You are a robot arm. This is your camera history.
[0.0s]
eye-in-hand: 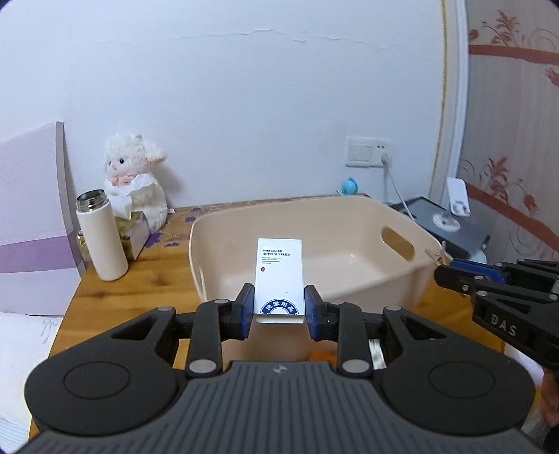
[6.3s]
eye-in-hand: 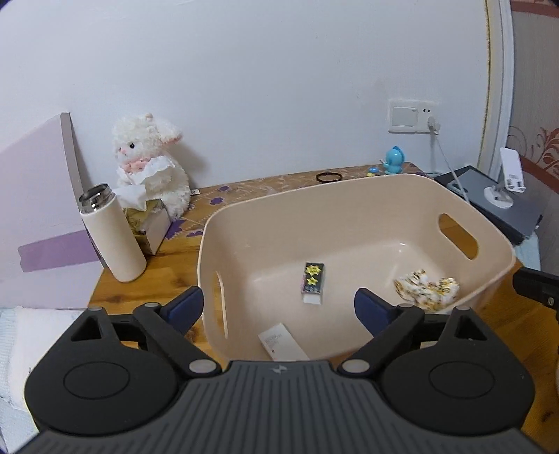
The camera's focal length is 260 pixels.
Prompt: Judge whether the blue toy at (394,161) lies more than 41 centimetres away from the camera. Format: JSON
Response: {"value": true}

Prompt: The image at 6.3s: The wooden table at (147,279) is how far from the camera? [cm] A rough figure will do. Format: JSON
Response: {"value_cm": 38}

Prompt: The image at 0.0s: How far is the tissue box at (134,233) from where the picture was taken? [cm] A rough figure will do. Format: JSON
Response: {"value_cm": 45}

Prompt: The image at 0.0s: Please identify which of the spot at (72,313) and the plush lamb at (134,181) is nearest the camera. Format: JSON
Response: {"value": "spot at (72,313)"}

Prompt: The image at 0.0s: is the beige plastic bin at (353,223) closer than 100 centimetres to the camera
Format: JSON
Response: {"value": true}

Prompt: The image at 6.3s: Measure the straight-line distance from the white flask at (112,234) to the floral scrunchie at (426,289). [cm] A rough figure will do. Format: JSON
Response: {"value_cm": 43}

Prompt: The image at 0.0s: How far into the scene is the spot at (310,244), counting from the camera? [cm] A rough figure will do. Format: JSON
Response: {"value_cm": 44}

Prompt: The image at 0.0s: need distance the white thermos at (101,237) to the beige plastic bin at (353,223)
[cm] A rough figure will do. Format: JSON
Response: {"value_cm": 43}

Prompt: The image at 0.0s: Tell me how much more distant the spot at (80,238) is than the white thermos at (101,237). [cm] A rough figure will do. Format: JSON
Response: {"value_cm": 6}

